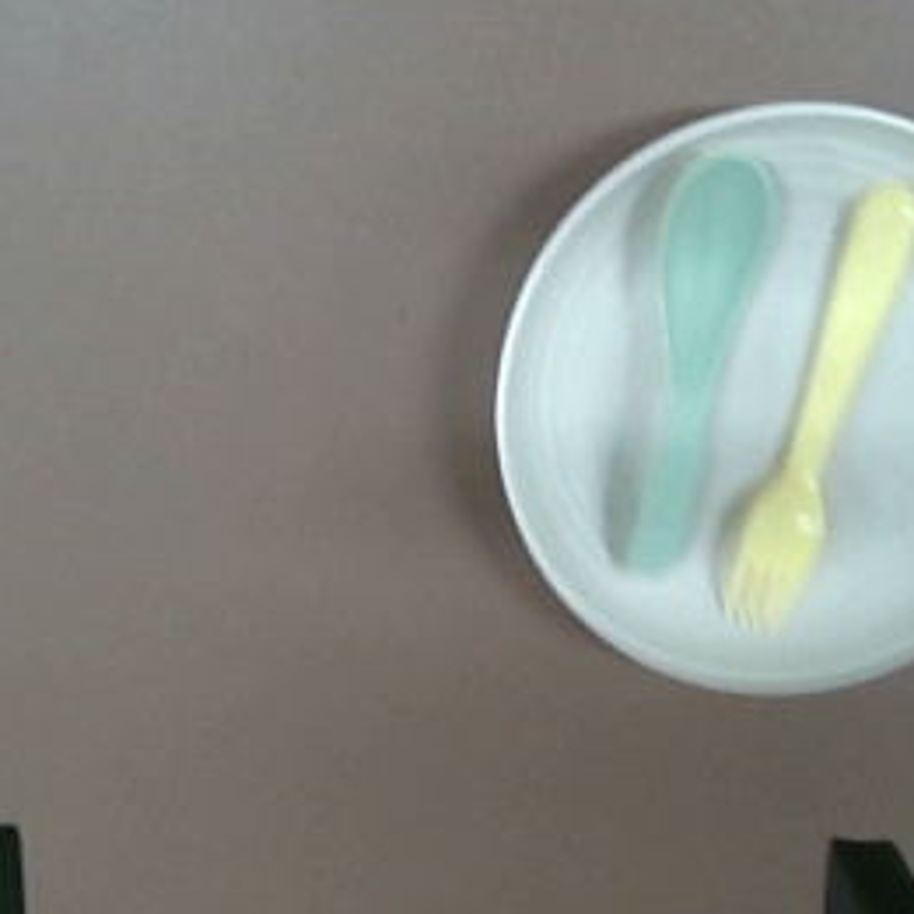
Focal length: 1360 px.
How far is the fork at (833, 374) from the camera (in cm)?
47.6
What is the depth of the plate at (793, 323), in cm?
47.4
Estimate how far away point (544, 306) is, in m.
0.457
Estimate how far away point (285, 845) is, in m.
0.503
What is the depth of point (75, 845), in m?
0.496
